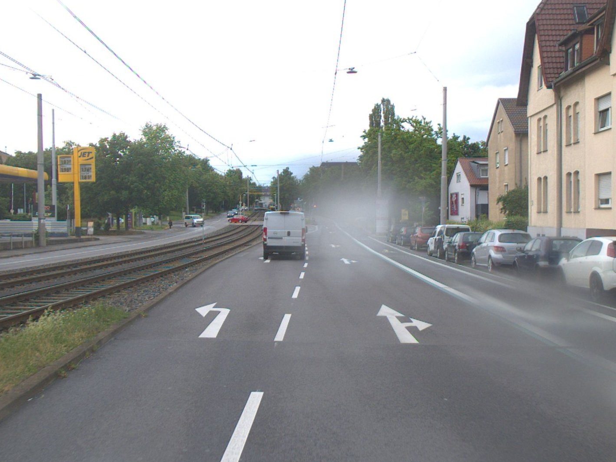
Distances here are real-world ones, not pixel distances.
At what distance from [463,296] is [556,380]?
921cm

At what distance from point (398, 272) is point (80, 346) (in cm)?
1734

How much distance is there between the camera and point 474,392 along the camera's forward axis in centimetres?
686

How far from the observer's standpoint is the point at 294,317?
12.3 meters

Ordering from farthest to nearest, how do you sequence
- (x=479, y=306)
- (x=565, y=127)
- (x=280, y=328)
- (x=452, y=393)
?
(x=565, y=127)
(x=479, y=306)
(x=280, y=328)
(x=452, y=393)

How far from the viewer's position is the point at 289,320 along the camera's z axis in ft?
39.2

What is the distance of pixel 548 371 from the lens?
797cm

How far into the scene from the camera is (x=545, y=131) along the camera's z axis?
1511 inches

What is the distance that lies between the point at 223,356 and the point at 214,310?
475 cm

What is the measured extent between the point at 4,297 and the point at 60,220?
5905 cm

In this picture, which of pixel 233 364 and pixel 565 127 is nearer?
pixel 233 364

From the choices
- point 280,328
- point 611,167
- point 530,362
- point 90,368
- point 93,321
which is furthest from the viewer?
point 611,167

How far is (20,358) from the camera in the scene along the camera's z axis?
7.45 m

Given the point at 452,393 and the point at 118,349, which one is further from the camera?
the point at 118,349

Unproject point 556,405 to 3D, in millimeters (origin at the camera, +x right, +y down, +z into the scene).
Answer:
(2243, 1501, 6306)

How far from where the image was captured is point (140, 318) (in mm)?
11689

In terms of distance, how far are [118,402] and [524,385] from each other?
3.99 metres

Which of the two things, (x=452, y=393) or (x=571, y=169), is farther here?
(x=571, y=169)

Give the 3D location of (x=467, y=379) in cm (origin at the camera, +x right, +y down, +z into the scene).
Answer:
(168, 150, 739)

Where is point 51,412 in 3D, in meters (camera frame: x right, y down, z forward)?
(-2.16, 1.45, 5.90)

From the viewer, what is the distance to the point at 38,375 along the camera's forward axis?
685 centimetres

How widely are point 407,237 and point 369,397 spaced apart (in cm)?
4863

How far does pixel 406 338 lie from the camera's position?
33.3 ft
